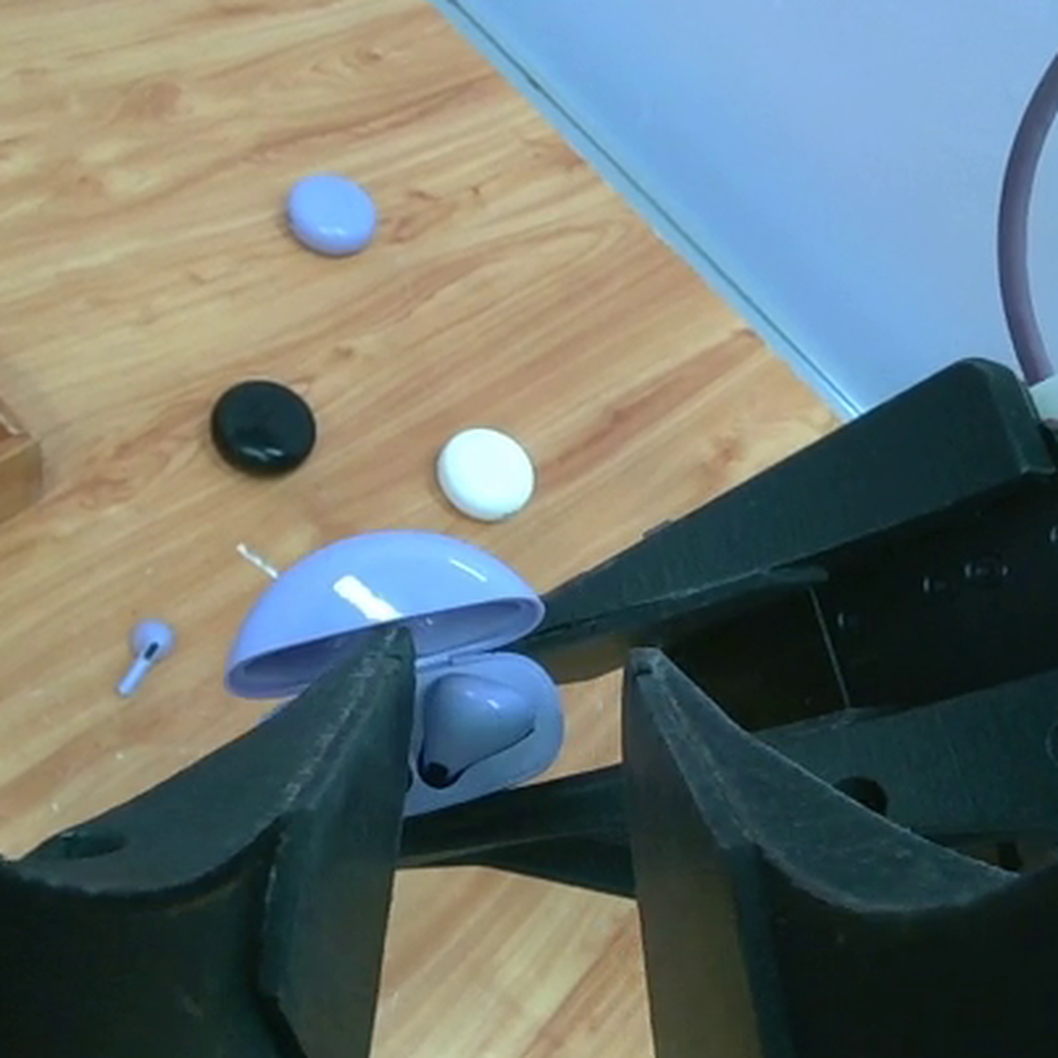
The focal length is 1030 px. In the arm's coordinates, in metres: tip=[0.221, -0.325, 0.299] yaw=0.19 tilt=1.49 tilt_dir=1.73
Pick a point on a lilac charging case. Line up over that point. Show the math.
Lilac charging case: pixel (464, 606)
Going straight down, the gripper lands at: (497, 680)
Gap right in the picture ≈ -0.009 m
Gap up in the picture ≈ 0.004 m
Picture right, in the arm's axes = (cos(yaw), sin(yaw)) = (cos(0.19), sin(0.19)) = (0.982, 0.189)
Picture up, in the arm's axes = (-sin(yaw), cos(yaw)) = (-0.189, 0.982)
Move = gap right × picture right + gap up × picture up = -0.009 × (0.982, 0.189) + 0.004 × (-0.189, 0.982) = (-0.010, 0.002) m
New position = tip + move = (0.221, -0.325) + (-0.010, 0.002) = (0.211, -0.323) m
Distance to move = √((-0.010)² + 0.002²) = 0.010 m
Lined up already (within 0.02 m)? 0.010 < 0.02, so yes
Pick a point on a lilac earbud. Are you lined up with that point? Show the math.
Lilac earbud: pixel (477, 714)
Going straight down, the gripper lands at: (497, 680)
Gap right in the picture ≈ -0.003 m
Gap up in the picture ≈ -0.006 m
Picture right, in the arm's axes = (cos(yaw), sin(yaw)) = (cos(0.19), sin(0.19)) = (0.982, 0.189)
Picture up, in the arm's axes = (-sin(yaw), cos(yaw)) = (-0.189, 0.982)
Move = gap right × picture right + gap up × picture up = -0.003 × (0.982, 0.189) + (-0.006) × (-0.189, 0.982) = (-0.002, -0.006) m
New position = tip + move = (0.221, -0.325) + (-0.002, -0.006) = (0.219, -0.331) m
Distance to move = √((-0.002)² + (-0.006)²) = 0.006 m
Lined up (within 0.02 m)? 0.006 < 0.02, so yes
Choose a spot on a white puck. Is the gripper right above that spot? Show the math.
White puck: pixel (482, 464)
Going straight down, the gripper lands at: (497, 680)
Gap right in the picture ≈ 0.075 m
Gap up in the picture ≈ 0.253 m
Picture right, in the arm's axes = (cos(yaw), sin(yaw)) = (cos(0.19), sin(0.19)) = (0.982, 0.189)
Picture up, in the arm's axes = (-sin(yaw), cos(yaw)) = (-0.189, 0.982)
Move = gap right × picture right + gap up × picture up = 0.075 × (0.982, 0.189) + 0.253 × (-0.189, 0.982) = (0.026, 0.263) m
New position = tip + move = (0.221, -0.325) + (0.026, 0.263) = (0.247, -0.062) m
Distance to move = √(0.026² + 0.263²) = 0.264 m
Lined up (within 0.02 m)? 0.264 ≥ 0.02, so no
